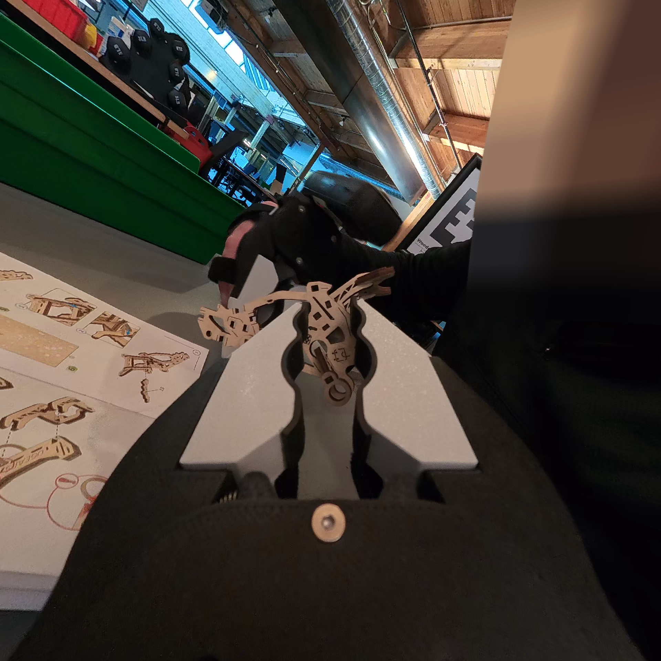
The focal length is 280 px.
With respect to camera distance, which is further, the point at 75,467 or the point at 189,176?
the point at 189,176

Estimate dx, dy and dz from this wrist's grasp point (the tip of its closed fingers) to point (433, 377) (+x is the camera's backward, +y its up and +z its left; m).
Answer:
(0.066, -0.030, -0.032)

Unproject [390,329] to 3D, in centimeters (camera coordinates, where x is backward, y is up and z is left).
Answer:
(-10.8, 0.0, -2.3)

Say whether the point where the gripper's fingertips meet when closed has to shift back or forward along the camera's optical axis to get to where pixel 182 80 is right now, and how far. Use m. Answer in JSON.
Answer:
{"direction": "forward", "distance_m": 1.209}

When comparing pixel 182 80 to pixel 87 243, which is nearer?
pixel 87 243

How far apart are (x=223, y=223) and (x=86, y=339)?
0.242 meters

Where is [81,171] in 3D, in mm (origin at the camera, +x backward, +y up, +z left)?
(-259, 148, 232)

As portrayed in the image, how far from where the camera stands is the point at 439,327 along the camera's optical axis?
1.309 metres

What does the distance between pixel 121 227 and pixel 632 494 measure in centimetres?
52.7

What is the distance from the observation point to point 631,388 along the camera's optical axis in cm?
23.5

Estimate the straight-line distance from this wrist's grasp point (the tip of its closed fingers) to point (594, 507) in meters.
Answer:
0.273

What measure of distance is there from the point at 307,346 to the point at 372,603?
0.355 ft

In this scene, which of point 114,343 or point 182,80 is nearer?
point 114,343

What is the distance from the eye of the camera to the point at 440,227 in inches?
29.74

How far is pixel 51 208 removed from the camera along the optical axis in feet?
0.848

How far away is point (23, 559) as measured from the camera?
3.09 inches

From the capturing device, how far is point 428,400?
0.078 m

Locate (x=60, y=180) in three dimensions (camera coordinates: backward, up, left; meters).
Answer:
(-0.256, 0.138, 0.250)

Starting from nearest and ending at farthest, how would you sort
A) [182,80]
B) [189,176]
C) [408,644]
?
1. [408,644]
2. [189,176]
3. [182,80]

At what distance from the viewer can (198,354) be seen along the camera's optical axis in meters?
0.232

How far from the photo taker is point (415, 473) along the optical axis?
0.062 meters

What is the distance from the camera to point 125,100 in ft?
3.916

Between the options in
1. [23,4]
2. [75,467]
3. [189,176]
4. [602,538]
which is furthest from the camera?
[23,4]

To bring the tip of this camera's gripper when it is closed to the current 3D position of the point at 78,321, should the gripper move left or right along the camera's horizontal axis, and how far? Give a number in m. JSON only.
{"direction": "left", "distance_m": 0.161}

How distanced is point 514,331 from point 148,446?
37.0 cm

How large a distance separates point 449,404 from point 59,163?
366mm
